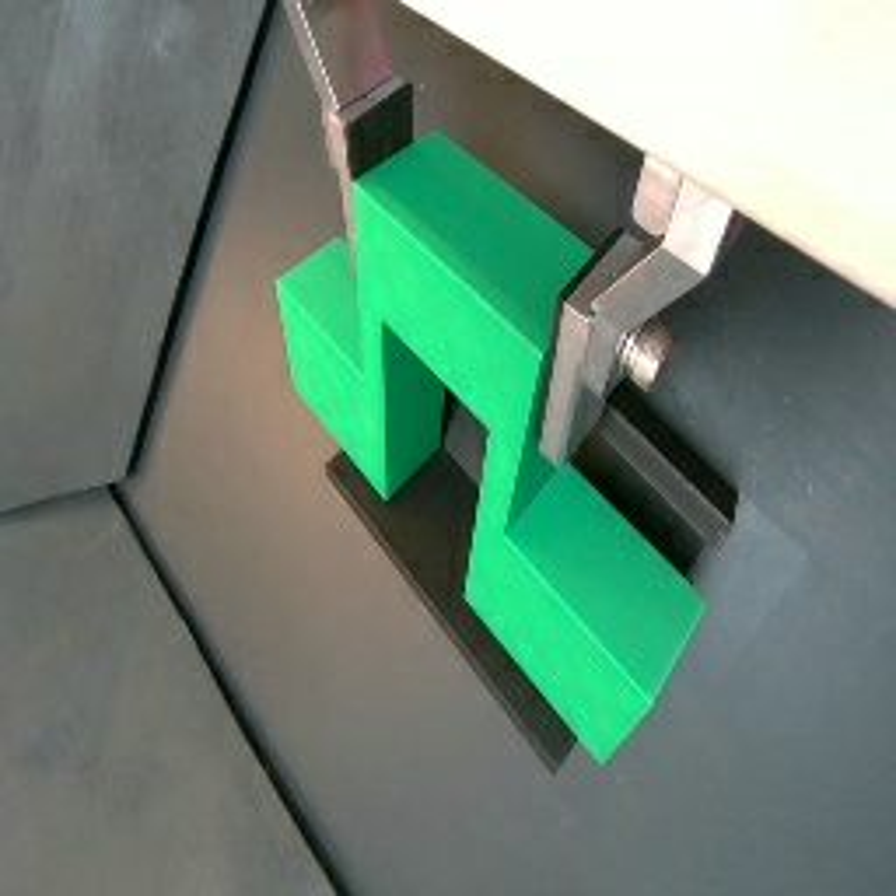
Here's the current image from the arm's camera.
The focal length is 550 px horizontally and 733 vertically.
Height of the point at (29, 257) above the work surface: 5.8cm
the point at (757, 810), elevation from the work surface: 0.0cm
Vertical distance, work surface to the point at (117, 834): 5.7cm
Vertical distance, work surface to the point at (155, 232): 2.1cm
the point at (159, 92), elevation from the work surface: 3.1cm
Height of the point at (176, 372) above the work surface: 0.0cm
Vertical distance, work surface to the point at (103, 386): 2.5cm
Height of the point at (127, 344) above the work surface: 2.0cm
